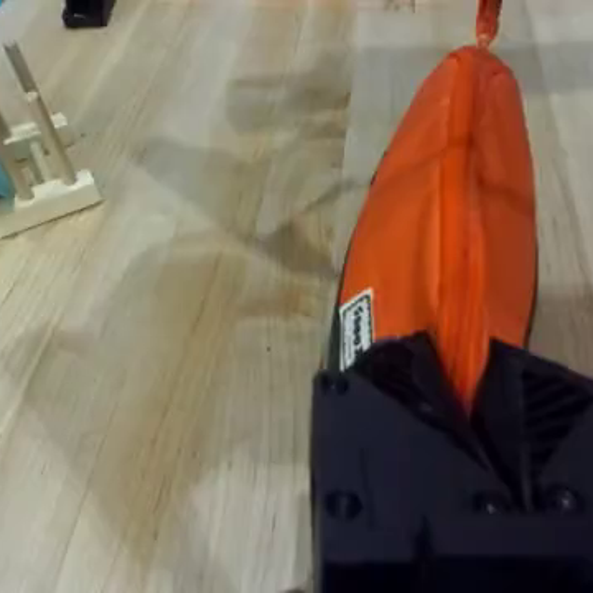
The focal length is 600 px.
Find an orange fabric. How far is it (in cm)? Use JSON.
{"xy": [442, 252], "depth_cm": 19.6}
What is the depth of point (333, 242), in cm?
33.5
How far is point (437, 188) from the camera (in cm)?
20.6
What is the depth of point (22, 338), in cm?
30.1
